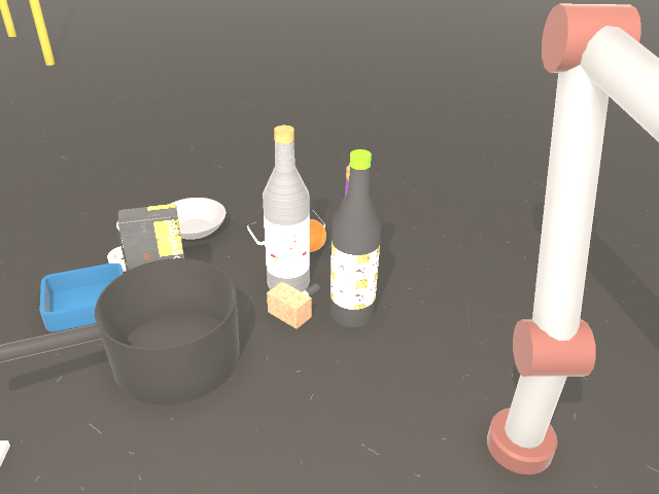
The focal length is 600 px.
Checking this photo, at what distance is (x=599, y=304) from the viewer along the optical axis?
1.05m

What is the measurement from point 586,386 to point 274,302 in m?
0.50

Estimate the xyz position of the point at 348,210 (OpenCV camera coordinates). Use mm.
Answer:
(28, -54, 881)

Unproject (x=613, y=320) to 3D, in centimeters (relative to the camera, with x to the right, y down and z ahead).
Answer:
(48.4, 12.6, 102.0)

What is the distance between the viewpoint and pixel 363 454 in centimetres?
79.8

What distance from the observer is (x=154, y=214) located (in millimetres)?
915

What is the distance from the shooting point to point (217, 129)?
1600 millimetres

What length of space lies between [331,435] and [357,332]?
206mm

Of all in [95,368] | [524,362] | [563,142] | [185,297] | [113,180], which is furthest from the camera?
[113,180]

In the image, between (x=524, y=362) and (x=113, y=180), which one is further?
(x=113, y=180)

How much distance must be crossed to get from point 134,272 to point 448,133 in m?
0.98

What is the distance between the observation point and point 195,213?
49.00 inches

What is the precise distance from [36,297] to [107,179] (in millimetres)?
414

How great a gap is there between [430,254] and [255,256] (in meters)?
0.34

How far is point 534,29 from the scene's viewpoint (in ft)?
7.90

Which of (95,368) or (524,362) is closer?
(524,362)

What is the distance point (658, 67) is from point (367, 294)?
545 mm

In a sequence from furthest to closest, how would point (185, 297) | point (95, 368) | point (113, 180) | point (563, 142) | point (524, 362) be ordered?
1. point (113, 180)
2. point (185, 297)
3. point (95, 368)
4. point (524, 362)
5. point (563, 142)

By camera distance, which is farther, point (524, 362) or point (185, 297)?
point (185, 297)

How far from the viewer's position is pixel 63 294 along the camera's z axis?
3.419ft

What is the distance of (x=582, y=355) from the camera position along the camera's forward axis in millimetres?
666

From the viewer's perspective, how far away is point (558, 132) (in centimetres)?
62.2

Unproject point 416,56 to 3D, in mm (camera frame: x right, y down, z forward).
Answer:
(308, -676, 2113)
